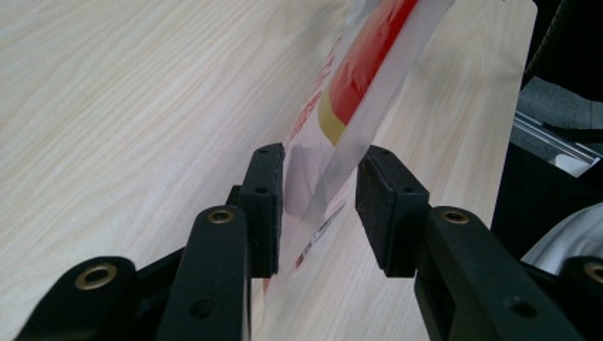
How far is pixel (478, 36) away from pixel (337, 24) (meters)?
Around 0.178 meters.
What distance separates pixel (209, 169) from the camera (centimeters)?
Around 23.0 centimeters.
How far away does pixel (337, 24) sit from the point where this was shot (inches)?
Around 13.2 inches.
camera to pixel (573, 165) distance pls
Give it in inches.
Around 41.5 inches.
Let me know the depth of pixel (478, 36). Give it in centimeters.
Around 37.0 centimeters.
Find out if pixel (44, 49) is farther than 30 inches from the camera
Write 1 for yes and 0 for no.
0
